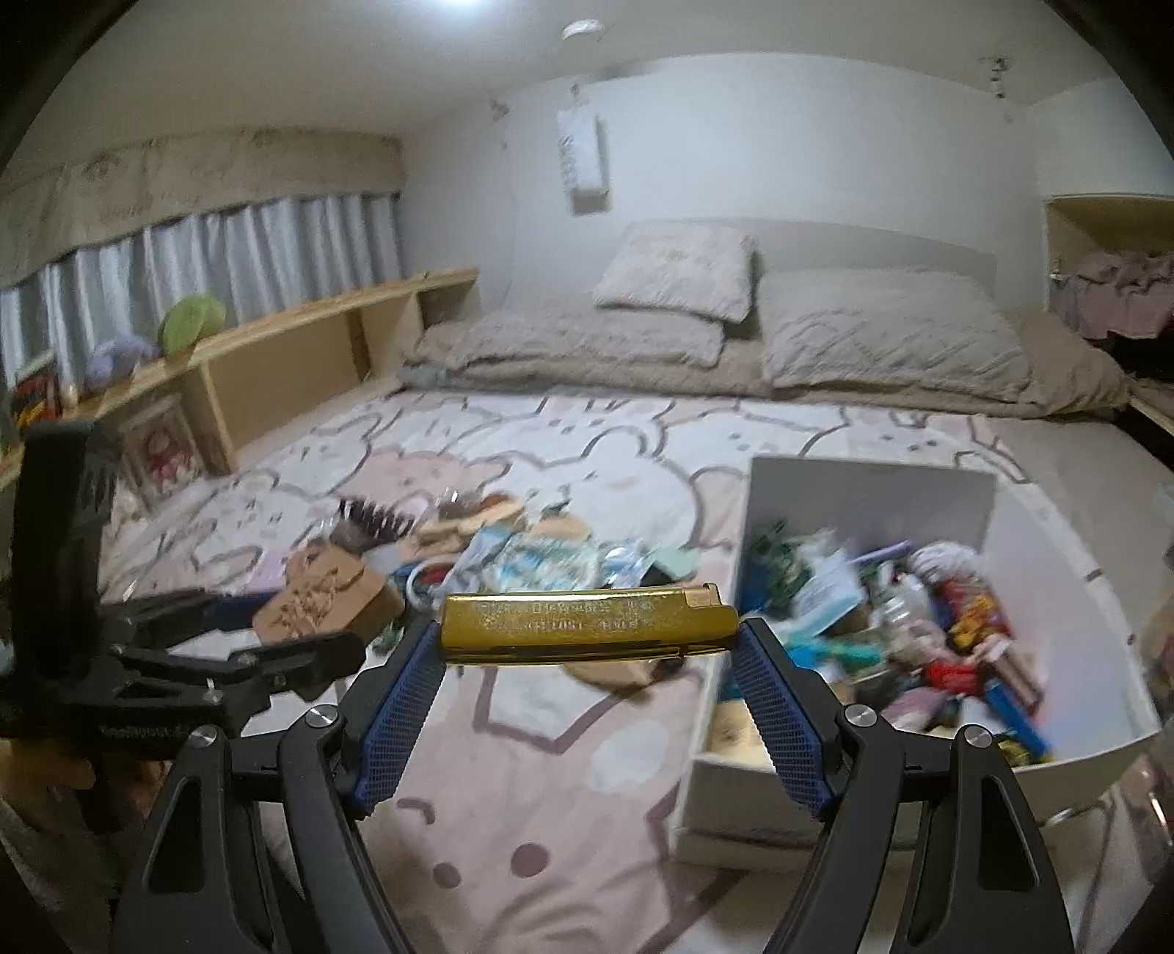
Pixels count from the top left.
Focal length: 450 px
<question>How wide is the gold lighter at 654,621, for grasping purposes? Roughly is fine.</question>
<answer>2 cm</answer>
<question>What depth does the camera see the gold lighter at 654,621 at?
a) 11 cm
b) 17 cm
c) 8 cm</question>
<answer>a</answer>
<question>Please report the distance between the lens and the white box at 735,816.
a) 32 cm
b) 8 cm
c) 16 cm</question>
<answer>c</answer>
